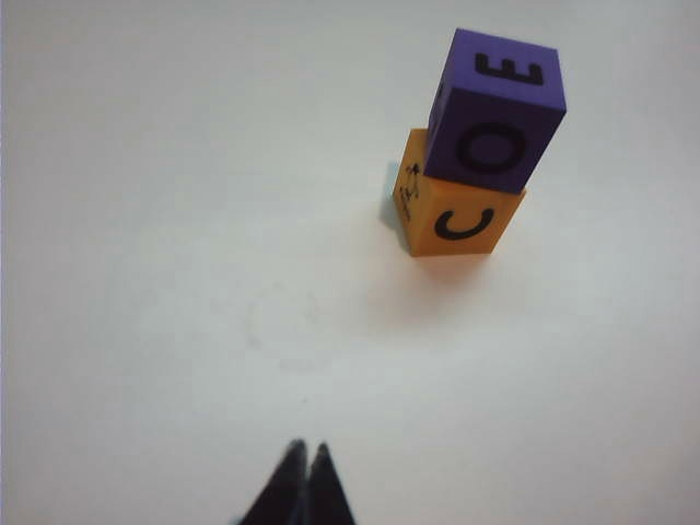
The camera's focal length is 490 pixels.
pixel x=312, y=138 vs pixel x=148, y=221 nearer camera - pixel x=148, y=221
pixel x=427, y=95 vs pixel x=543, y=375 nearer camera - pixel x=543, y=375
pixel x=613, y=432 z-depth - 23.7 centimeters
Euclidean pixel x=440, y=170–pixel x=613, y=432 - 15.0 centimeters
pixel x=353, y=330 camera range - 25.0 centimeters
depth to pixel x=440, y=170 - 24.6 centimeters
pixel x=353, y=330 to pixel x=543, y=375 dist - 9.7 centimeters
direct distance pixel x=312, y=138–pixel x=427, y=95 - 10.7 centimeters
